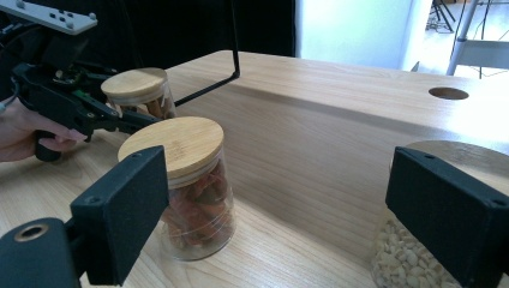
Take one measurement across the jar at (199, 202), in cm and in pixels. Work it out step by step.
Actual size ≈ 10.2 cm
Edge pixels: (160, 123), (221, 246)
Size in pixels = sqrt((221 - 160)^2 + (246 - 123)^2) = 137 px
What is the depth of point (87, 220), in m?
0.06
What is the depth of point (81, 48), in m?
0.24
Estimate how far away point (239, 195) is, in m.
0.24
